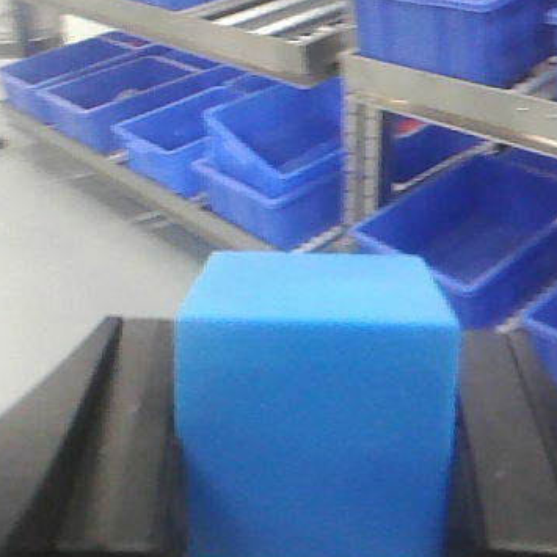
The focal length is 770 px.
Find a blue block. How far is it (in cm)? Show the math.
Pixel: (316, 361)
Edge pixels: (177, 409), (454, 417)
Span in the image = √((454 − 177)² + (417 − 409)²) = 277 px
Real span ≈ 3.3 cm
Depth = focal length × real span / span in the image = 770 × 3.3 / 277 = 9.2 cm
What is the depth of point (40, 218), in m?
2.93
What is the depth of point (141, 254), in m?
2.68
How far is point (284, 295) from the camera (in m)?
0.10
